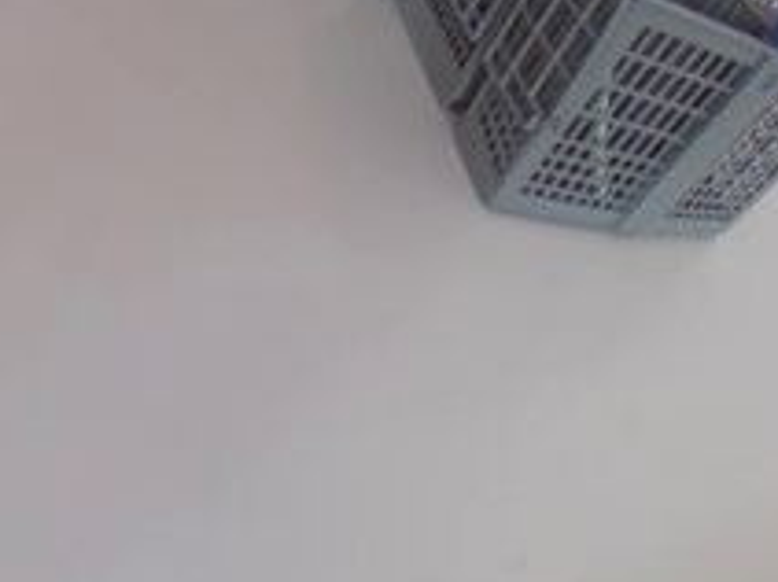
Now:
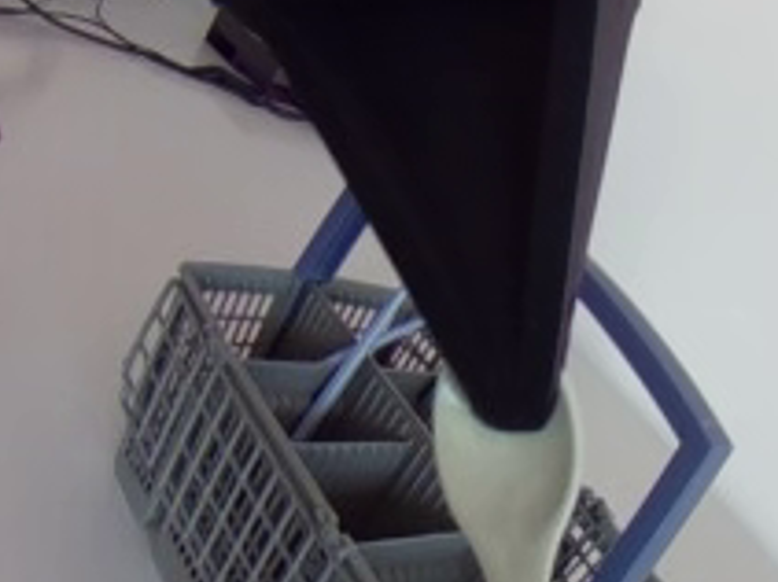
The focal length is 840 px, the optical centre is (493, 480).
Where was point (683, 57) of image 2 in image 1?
out of view
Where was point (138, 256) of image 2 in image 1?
out of view
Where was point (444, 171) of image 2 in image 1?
moved
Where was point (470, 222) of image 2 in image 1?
moved
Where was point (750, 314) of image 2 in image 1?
out of view
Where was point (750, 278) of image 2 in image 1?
out of view
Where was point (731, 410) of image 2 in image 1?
out of view
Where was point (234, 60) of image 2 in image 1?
out of view
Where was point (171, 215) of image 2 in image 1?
out of view
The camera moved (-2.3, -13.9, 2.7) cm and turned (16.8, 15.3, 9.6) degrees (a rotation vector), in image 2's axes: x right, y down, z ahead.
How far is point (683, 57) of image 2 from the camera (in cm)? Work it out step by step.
In image 1: out of view, so can't triangulate
Estimated depth ~ 79.0 cm
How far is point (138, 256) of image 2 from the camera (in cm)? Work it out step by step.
In image 1: out of view, so can't triangulate
Estimated depth ~ 55.1 cm
